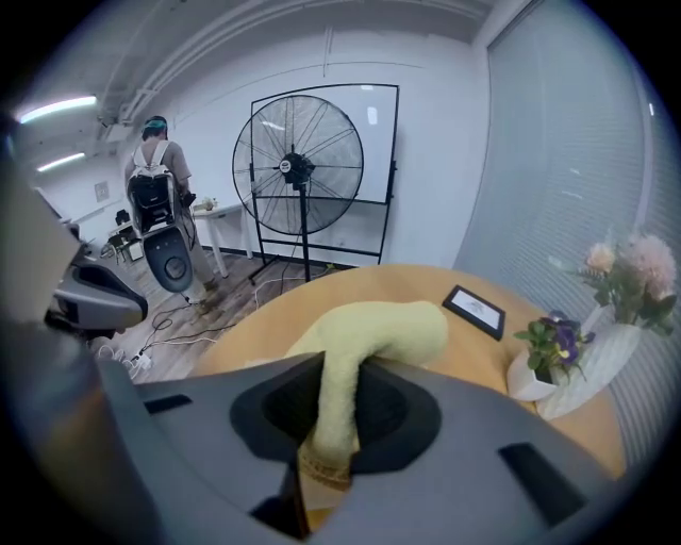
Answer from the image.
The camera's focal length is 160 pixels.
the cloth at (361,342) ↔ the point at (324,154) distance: 95.4 cm.
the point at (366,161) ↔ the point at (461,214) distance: 90.5 cm.
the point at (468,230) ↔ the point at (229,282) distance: 238.9 cm.
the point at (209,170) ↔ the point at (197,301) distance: 165.6 cm.
